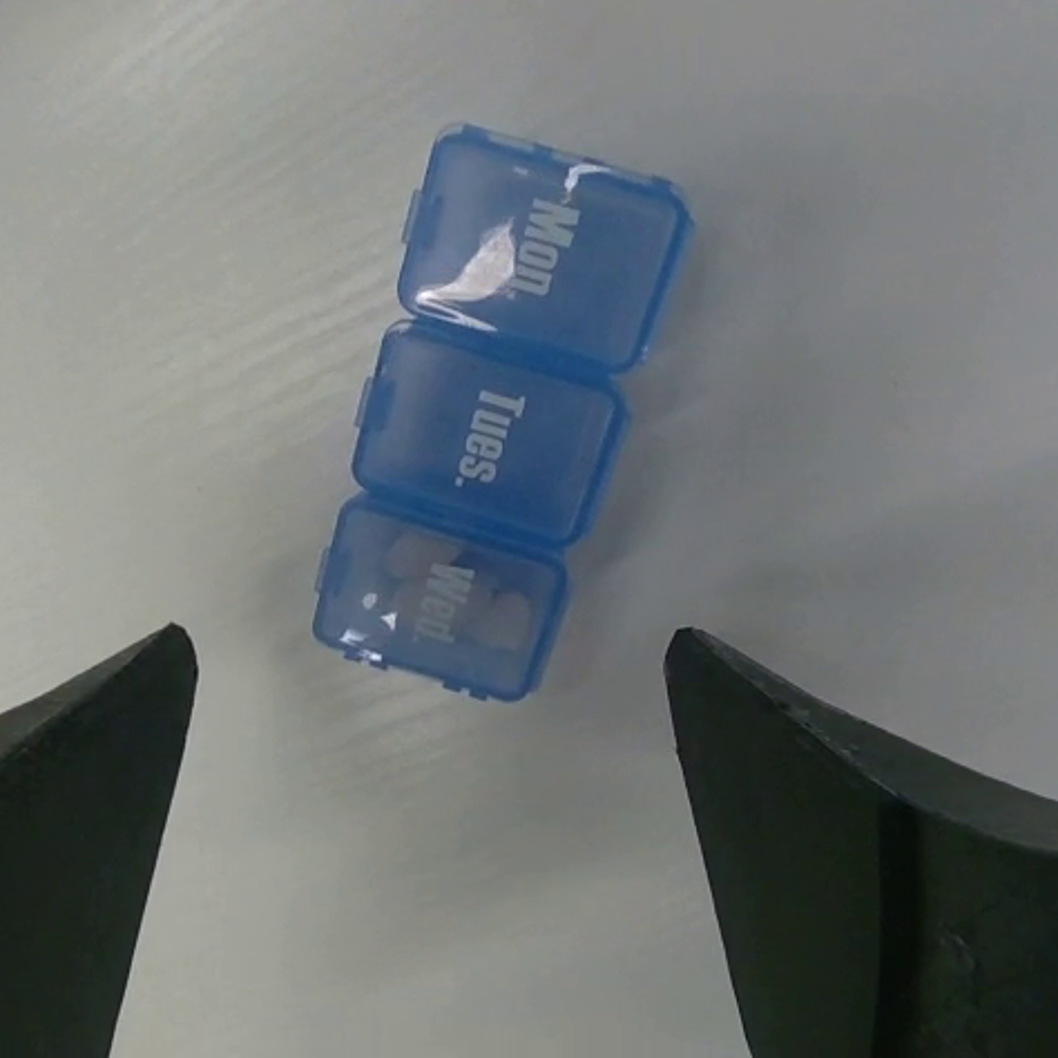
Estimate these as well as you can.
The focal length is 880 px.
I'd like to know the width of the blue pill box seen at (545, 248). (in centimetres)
Approximately 2.8 centimetres.
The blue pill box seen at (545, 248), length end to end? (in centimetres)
It's about 3.9 centimetres long.
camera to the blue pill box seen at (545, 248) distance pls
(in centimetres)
12.7 centimetres, roughly.
